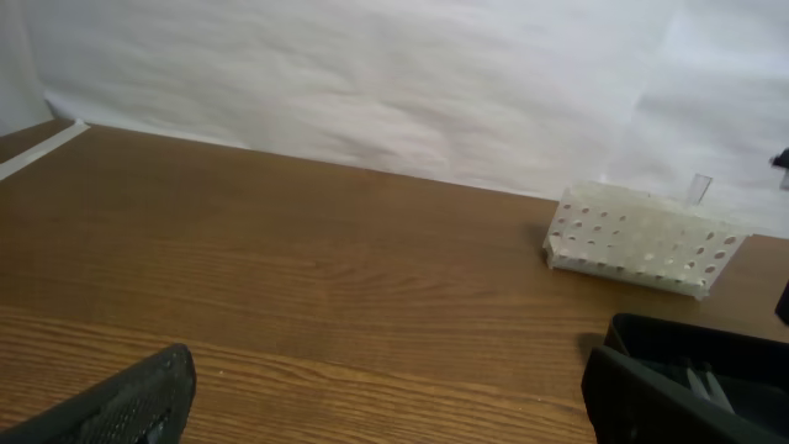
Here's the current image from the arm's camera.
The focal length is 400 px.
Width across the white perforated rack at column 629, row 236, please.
10.3 cm
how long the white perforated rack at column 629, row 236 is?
19.6 cm
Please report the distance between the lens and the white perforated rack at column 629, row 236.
45.1 cm
